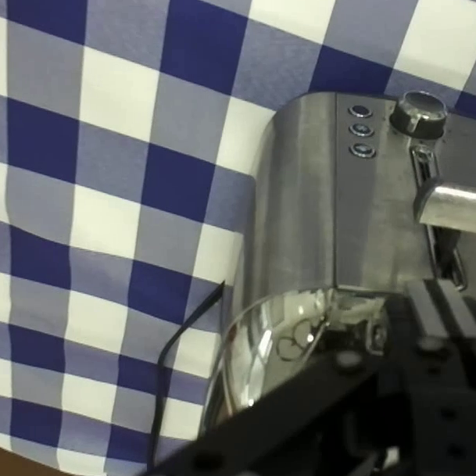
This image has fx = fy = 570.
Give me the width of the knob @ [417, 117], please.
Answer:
~26 millimetres
